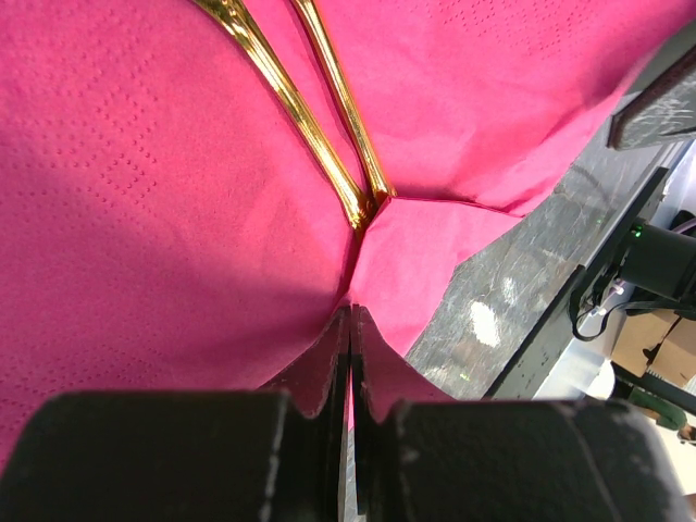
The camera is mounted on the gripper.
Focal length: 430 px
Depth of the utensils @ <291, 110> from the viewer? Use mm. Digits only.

99

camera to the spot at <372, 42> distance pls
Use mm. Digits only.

108

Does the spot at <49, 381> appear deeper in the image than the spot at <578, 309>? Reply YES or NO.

NO

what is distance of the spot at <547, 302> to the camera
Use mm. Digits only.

350

